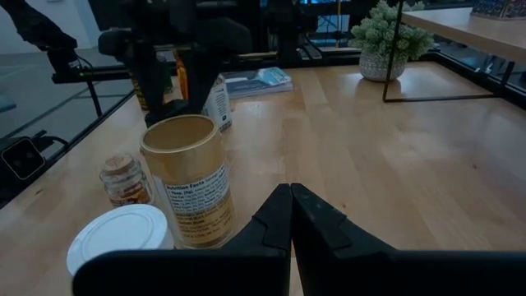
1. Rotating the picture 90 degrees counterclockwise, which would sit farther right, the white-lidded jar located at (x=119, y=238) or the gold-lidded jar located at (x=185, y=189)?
the white-lidded jar
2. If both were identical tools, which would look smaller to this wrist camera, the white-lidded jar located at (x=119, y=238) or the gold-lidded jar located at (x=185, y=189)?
the gold-lidded jar
